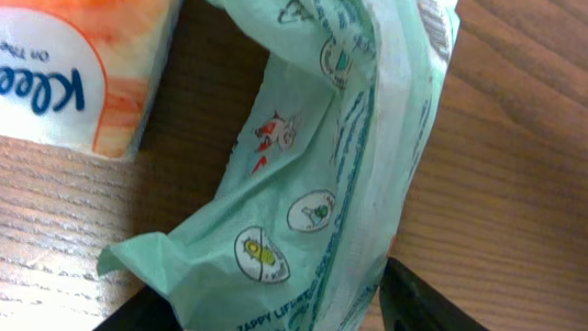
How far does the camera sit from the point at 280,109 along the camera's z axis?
0.324ft

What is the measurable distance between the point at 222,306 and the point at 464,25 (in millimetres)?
133

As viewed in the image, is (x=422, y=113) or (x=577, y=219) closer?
(x=422, y=113)

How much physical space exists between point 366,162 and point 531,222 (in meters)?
0.109

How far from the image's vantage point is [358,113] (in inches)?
3.00

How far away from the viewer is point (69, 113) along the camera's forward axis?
70 millimetres

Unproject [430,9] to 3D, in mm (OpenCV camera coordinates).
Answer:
(31, -36, 82)

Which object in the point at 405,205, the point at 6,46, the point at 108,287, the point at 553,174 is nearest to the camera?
the point at 6,46

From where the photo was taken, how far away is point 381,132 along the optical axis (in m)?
0.074

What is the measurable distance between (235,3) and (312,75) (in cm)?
2.6

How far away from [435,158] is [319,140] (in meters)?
0.067

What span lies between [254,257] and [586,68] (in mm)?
167

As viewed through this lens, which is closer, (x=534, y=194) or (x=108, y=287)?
(x=108, y=287)

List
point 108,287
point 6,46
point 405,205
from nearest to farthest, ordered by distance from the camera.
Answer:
point 6,46
point 108,287
point 405,205

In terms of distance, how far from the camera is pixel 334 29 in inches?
3.13

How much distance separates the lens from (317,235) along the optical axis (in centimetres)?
7.8

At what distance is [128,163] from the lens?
0.102 meters

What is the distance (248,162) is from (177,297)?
4.3 centimetres

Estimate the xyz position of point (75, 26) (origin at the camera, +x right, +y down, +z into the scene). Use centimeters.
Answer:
(-4.5, -2.9, 7.1)

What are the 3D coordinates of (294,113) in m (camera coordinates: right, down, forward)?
(0.000, -0.013, 0.093)

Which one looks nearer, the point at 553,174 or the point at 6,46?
the point at 6,46

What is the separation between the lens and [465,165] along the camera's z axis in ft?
0.452

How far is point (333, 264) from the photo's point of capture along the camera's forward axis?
0.076 m
